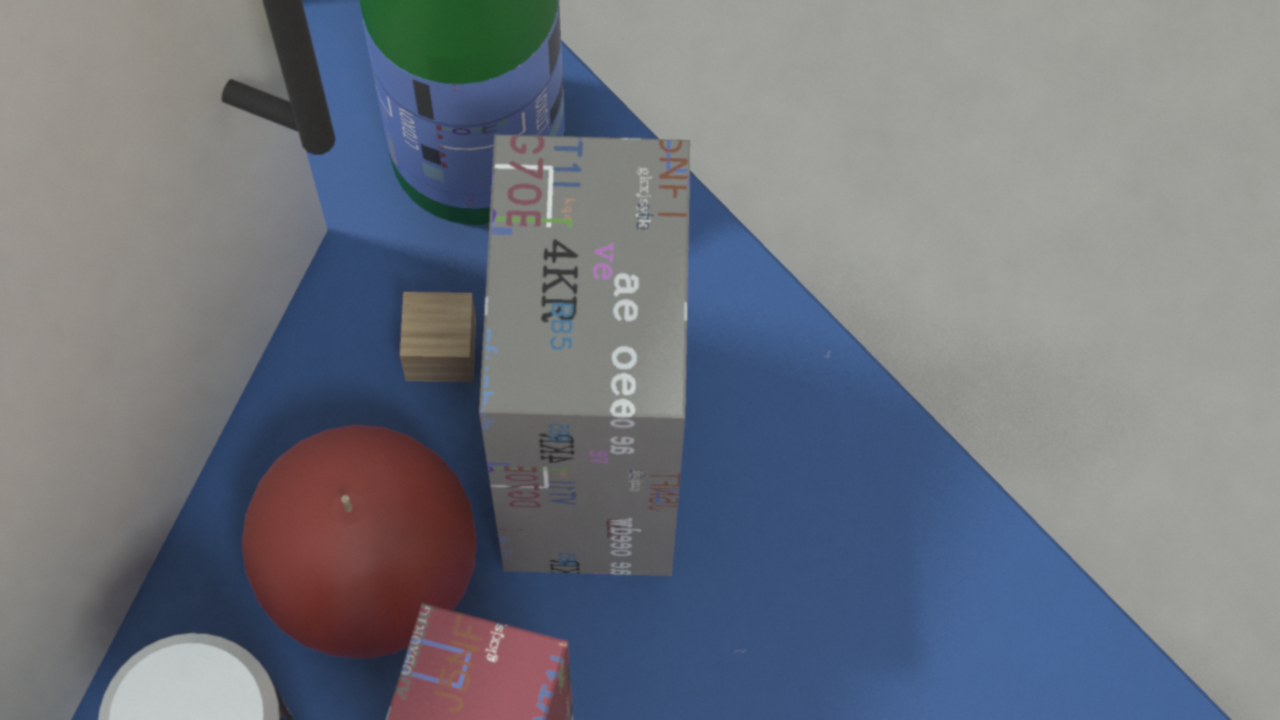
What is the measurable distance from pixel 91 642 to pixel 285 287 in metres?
0.149

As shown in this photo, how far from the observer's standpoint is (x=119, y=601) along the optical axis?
80.9 cm

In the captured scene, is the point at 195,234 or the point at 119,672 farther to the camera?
the point at 195,234

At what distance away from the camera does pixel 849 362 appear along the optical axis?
0.864 metres

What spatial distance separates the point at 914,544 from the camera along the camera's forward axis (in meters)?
0.838

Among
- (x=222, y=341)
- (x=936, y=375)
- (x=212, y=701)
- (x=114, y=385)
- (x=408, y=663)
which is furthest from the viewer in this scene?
(x=936, y=375)

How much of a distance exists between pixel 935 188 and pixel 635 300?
100.7cm

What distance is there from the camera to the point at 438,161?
836 millimetres

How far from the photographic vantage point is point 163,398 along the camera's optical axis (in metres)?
0.772

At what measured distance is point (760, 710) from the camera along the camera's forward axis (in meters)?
0.815

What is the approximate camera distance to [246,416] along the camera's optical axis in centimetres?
85.3

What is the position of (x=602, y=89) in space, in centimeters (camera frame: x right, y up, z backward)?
(-1.5, 10.6, -90.5)

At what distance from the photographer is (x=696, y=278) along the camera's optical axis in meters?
0.876

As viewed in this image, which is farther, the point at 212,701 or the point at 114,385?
the point at 114,385

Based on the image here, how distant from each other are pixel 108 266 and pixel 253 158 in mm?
99

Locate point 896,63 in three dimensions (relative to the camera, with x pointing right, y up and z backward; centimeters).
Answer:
(18.9, 21.9, -170.8)

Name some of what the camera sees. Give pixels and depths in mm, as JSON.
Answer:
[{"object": "box", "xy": [586, 351], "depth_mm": 686}]

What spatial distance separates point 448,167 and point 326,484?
13.6cm
